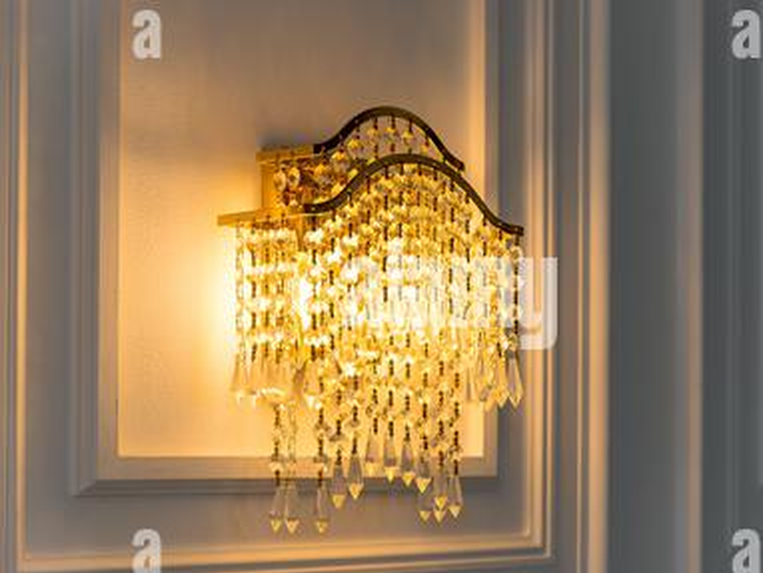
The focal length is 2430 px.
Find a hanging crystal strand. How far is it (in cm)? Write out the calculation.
Position in the image: (516, 330)
Endpoints: (514, 406), (516, 238)
Span in the image = sqrt((516 - 514)^2 + (406 - 238)^2) = 168 px
Actual span ≈ 13.0 cm
Distance = focal length * actual span / span in the image = 2430 * 13.0 / 168 = 188.0 cm
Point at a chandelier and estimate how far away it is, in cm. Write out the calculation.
Position in the image: (372, 312)
Endpoints: (324, 532), (376, 108)
Span in the image = sqrt((376 - 324)^2 + (532 - 108)^2) = 427 px
Actual span ≈ 32.0 cm
Distance = focal length * actual span / span in the image = 2430 * 32.0 / 427 = 182.1 cm
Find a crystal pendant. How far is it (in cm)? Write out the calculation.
Position in the image: (500, 384)
Endpoints: (500, 356), (502, 406)
Span in the image = sqrt((502 - 500)^2 + (406 - 356)^2) = 50 px
Actual span ≈ 3.8 cm
Distance = focal length * actual span / span in the image = 2430 * 3.8 / 50 = 184.7 cm
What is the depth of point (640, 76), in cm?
207.4
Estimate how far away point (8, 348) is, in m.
1.751
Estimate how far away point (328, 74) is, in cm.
190.6
